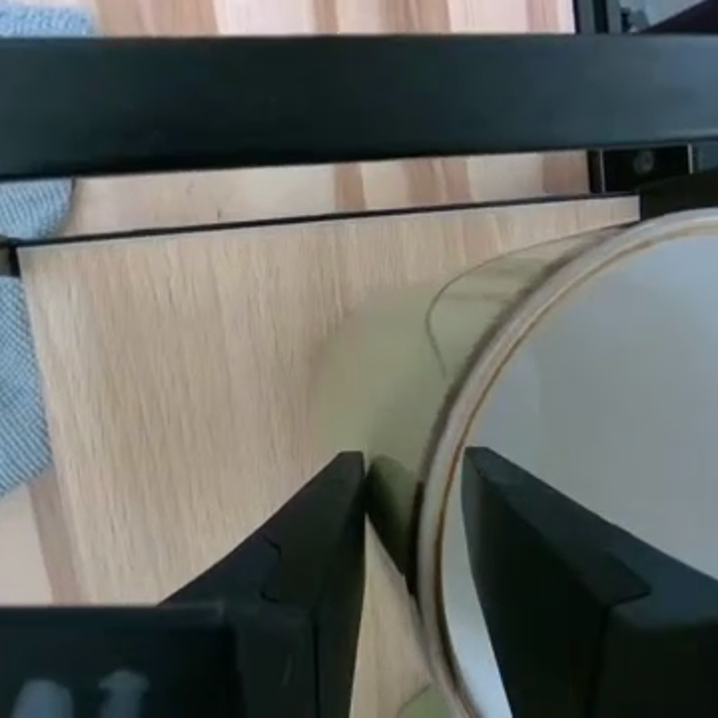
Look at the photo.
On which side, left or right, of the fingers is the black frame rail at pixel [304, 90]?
For the black frame rail at pixel [304, 90], it's left.
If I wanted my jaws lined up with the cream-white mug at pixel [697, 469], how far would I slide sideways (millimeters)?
My estimate is 68 mm right.
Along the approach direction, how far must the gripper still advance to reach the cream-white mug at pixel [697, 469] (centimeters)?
I'd say 3.2 cm.
